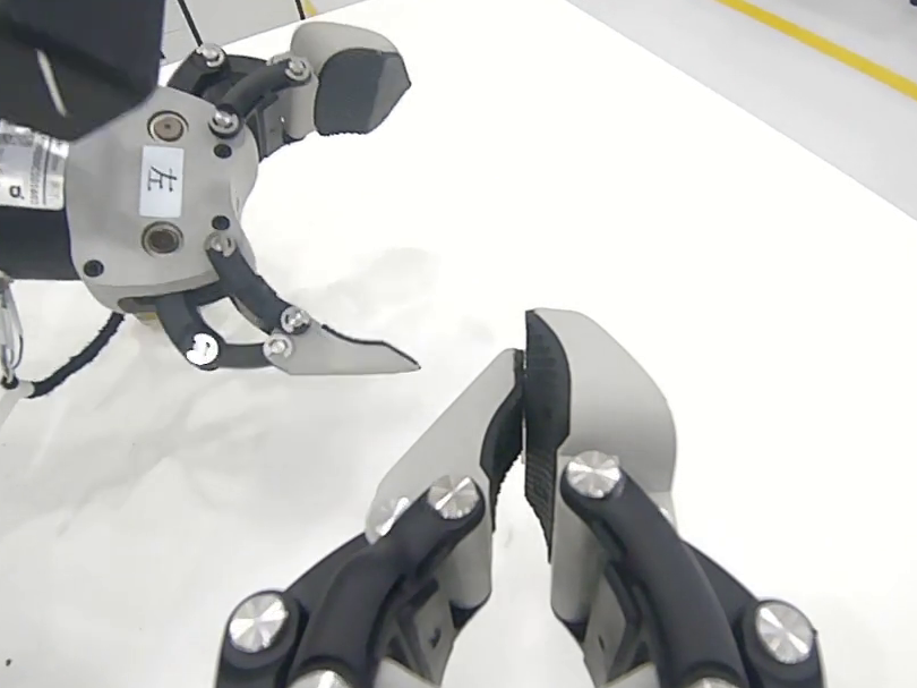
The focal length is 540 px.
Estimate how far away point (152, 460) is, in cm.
23.8
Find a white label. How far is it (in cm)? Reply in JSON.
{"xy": [160, 193], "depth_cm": 17.3}
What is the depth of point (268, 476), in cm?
22.7
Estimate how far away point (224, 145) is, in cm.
18.5
